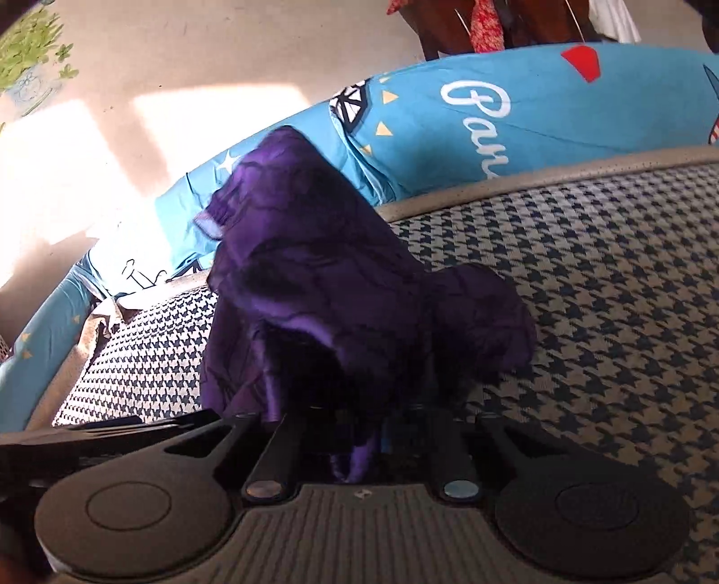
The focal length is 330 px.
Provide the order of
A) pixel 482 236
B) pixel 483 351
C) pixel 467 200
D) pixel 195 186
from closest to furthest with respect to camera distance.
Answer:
pixel 483 351
pixel 482 236
pixel 467 200
pixel 195 186

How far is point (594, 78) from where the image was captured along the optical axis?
0.272 m

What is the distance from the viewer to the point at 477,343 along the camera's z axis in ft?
0.686

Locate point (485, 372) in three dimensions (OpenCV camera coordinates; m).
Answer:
(0.087, 0.043, 0.224)

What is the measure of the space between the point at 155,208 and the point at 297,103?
751 millimetres

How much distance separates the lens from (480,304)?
215 millimetres

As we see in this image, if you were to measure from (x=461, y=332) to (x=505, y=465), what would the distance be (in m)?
0.154

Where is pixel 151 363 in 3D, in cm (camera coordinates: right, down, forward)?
(-30.9, 7.6, 41.9)

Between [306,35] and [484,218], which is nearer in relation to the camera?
[484,218]

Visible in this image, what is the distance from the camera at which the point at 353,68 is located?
42.13 inches

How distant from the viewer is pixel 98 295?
60.5 cm

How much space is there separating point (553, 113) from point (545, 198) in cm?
12.6

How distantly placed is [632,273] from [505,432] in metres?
0.245

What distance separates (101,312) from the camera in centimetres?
57.4

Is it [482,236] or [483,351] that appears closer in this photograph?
[483,351]

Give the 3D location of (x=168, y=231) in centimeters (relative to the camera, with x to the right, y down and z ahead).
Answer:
(-34.7, -14.4, 51.6)

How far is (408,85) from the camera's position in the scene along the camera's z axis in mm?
348

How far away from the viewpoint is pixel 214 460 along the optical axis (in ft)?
0.205

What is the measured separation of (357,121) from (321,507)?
429 millimetres

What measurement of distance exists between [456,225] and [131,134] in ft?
3.078

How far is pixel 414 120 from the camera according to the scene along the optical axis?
36.5 cm

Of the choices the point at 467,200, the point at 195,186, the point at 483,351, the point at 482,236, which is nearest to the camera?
the point at 483,351
